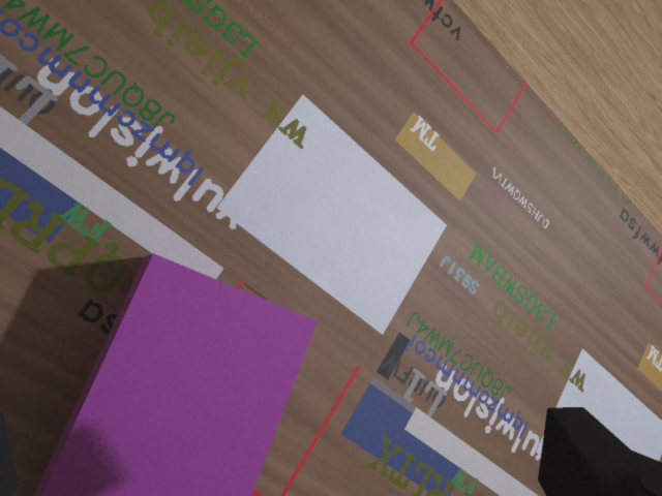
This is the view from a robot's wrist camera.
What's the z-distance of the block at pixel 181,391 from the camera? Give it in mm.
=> The block at pixel 181,391 sits 124 mm from the camera.
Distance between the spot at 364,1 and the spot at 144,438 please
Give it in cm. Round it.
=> The distance from the spot at 364,1 to the spot at 144,438 is 16 cm.
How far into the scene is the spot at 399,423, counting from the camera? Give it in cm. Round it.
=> The depth of the spot at 399,423 is 18 cm.
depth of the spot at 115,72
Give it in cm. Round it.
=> The spot at 115,72 is at a depth of 15 cm.
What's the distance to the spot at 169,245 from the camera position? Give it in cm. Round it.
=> Measured from the camera, the spot at 169,245 is 15 cm away.
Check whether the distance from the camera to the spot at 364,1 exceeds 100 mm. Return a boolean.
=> True
